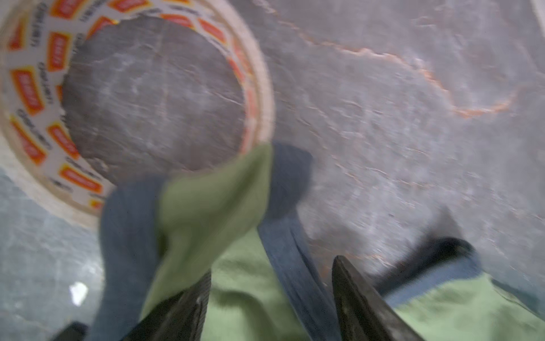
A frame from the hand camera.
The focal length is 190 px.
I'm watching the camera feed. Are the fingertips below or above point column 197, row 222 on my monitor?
The fingertips appear below point column 197, row 222 in the shot.

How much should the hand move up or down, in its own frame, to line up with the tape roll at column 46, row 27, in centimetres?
Move the gripper 9.8 centimetres up.

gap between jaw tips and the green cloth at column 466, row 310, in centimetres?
It measures 18.2 centimetres.

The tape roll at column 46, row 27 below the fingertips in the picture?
No.

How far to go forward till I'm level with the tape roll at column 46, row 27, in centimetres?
Still 2.5 centimetres.

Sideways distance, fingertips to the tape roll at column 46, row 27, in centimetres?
Probably 8.4 centimetres to the left.

